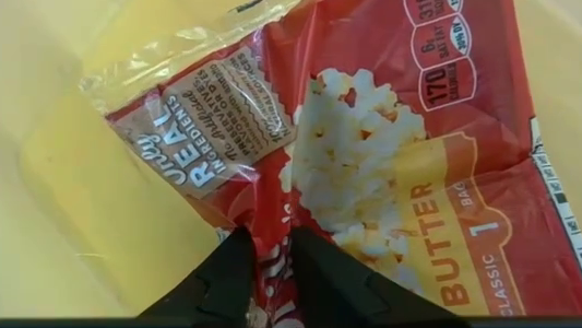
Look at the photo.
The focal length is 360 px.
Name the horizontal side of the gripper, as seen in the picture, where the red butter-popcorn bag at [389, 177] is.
Right.

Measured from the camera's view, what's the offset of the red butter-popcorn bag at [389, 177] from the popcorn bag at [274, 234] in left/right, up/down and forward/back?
1.2 inches right; 0.6 inches up; 0.0 inches back.

